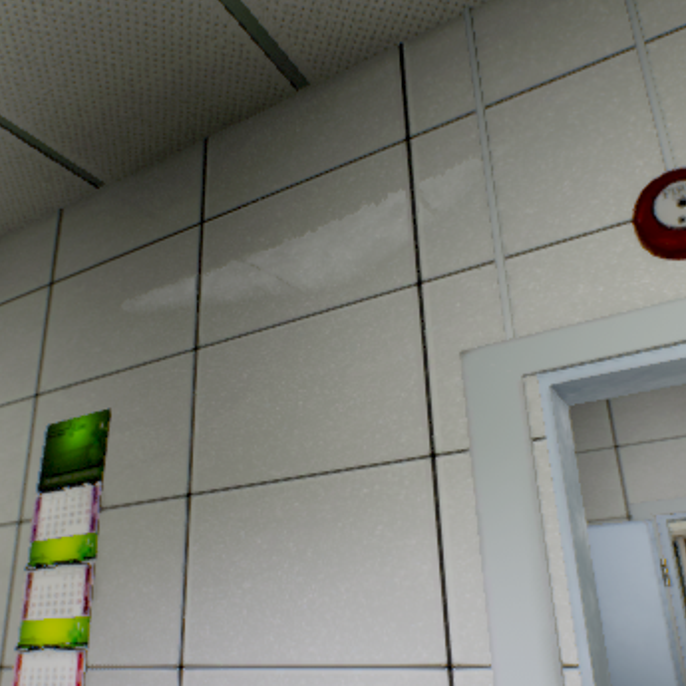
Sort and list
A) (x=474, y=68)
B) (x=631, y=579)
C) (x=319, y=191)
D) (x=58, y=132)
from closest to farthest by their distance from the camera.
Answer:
1. (x=474, y=68)
2. (x=319, y=191)
3. (x=58, y=132)
4. (x=631, y=579)

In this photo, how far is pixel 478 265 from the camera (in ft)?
5.55

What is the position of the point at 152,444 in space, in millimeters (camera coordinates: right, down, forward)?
(-623, 343, 2104)

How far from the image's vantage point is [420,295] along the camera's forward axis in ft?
5.76

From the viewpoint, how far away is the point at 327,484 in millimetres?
1706

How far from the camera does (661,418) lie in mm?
4238

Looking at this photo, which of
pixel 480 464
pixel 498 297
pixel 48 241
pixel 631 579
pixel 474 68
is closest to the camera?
pixel 480 464

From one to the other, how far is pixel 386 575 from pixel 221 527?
0.56 meters

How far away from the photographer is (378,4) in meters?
1.99

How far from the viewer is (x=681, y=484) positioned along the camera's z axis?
4.04m

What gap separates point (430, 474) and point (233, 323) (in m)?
0.87

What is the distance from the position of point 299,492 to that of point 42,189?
1.82m

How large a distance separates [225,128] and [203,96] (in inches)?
6.4

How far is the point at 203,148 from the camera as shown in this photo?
248cm

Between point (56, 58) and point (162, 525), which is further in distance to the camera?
point (56, 58)

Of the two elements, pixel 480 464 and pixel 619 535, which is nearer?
pixel 480 464

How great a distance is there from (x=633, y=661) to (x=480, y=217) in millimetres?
3371

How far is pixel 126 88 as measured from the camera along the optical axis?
7.44 feet

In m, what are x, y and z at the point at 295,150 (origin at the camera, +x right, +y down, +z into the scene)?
(-0.15, -0.64, 2.21)

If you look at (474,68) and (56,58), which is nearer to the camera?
(474,68)

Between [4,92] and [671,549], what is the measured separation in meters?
4.26

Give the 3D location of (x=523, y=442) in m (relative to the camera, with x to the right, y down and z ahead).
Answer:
(0.42, 0.24, 1.45)

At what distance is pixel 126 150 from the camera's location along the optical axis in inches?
100
